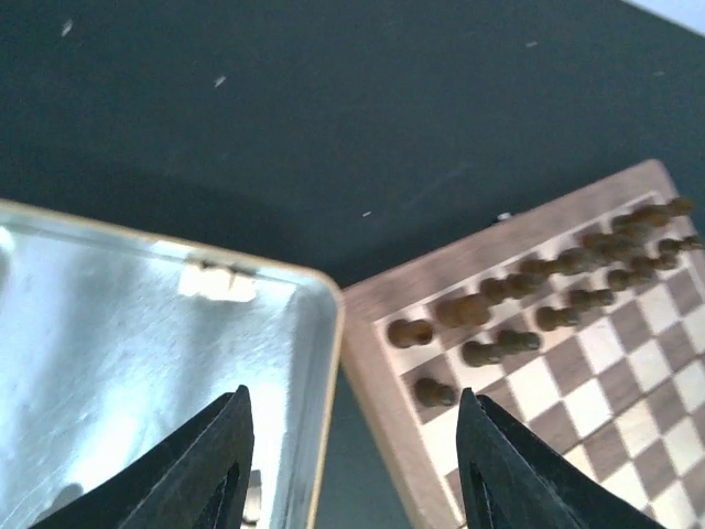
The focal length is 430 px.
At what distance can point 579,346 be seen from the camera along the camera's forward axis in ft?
0.912

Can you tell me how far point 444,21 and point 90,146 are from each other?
0.853 feet

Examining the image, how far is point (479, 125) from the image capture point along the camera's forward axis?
1.039ft

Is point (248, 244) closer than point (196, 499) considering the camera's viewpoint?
No

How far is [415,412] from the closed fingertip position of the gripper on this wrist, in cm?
15.3

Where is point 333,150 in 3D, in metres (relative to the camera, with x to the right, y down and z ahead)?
(-0.013, -0.075, 0.278)

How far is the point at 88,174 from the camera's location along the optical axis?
233 mm

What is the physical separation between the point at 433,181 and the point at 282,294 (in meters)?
0.130

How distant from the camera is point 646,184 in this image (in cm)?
32.4

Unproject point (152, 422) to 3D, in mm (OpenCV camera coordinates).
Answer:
(-102, 79, 219)

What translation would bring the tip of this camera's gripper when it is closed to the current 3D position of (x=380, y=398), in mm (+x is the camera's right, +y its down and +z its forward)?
(14, 38, 137)

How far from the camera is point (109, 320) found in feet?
0.726

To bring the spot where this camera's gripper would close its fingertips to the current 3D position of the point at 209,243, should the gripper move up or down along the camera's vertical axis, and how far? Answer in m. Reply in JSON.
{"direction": "up", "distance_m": 0.047}

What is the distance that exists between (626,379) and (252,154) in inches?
11.09

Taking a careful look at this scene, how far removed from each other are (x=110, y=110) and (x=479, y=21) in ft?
0.899

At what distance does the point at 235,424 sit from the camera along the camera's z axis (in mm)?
83

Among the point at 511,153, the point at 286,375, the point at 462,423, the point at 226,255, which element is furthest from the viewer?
the point at 511,153

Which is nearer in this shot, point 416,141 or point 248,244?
point 248,244

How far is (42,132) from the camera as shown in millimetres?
230

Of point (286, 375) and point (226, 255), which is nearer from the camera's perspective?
point (226, 255)

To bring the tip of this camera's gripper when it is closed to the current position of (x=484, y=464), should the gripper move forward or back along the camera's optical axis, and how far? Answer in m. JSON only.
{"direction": "back", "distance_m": 0.018}

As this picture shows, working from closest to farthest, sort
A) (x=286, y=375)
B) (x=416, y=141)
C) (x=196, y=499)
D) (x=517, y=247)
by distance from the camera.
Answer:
(x=196, y=499) < (x=286, y=375) < (x=517, y=247) < (x=416, y=141)

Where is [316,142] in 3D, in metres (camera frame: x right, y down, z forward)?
(-0.024, -0.079, 0.276)

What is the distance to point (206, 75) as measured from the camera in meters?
0.262

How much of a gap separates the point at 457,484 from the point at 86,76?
0.308 m

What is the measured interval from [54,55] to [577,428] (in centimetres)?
37.7

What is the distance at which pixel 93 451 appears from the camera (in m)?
0.209
